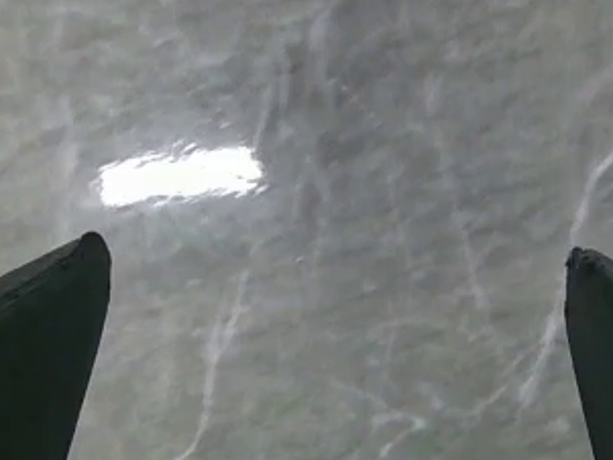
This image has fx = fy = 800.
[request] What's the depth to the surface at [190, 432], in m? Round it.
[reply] 0.34 meters
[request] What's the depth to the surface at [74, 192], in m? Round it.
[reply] 0.30 meters
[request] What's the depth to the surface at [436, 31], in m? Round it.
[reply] 0.28 meters
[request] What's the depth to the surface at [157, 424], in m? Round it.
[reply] 0.34 meters
